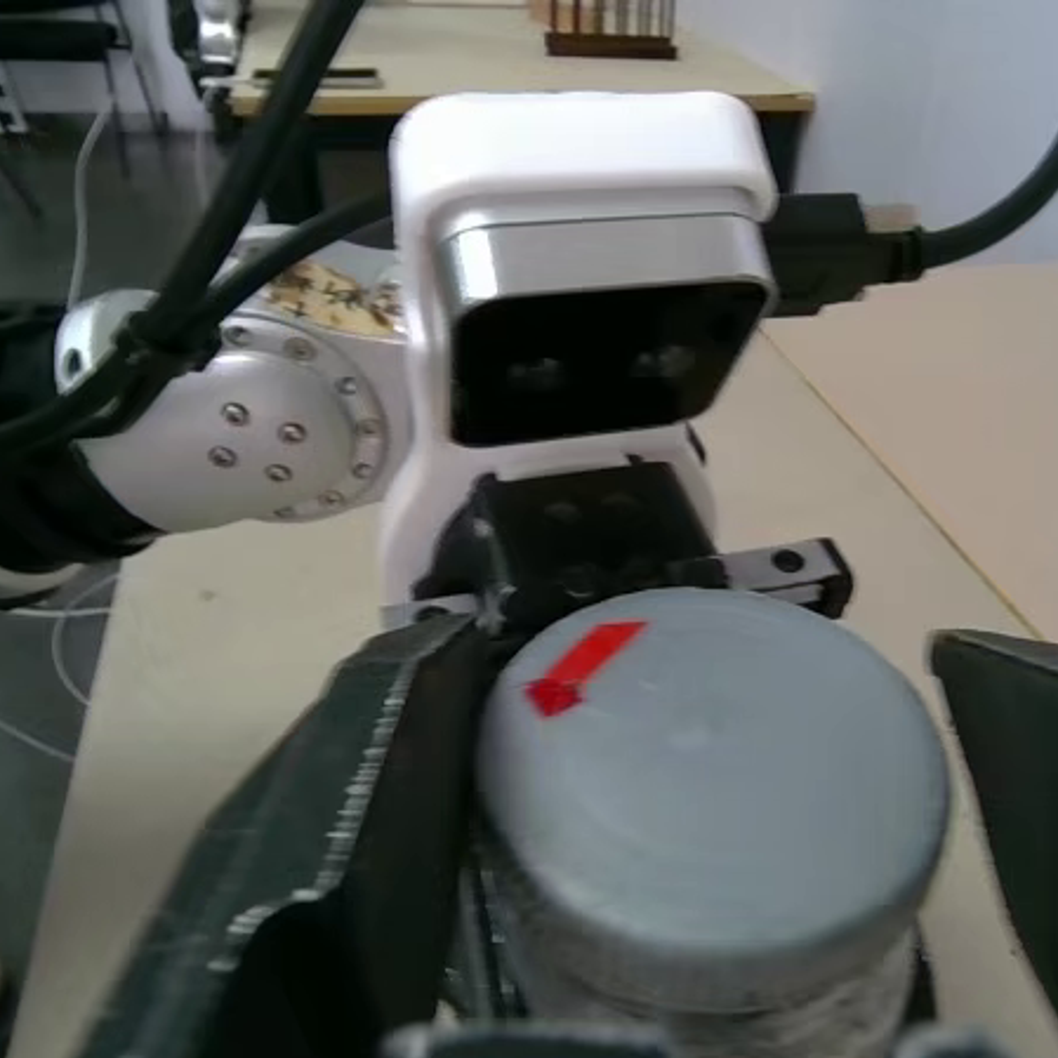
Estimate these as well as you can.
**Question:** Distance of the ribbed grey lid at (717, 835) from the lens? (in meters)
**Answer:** Around 0.08 meters

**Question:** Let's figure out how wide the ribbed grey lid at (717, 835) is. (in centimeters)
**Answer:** Around 4 centimeters

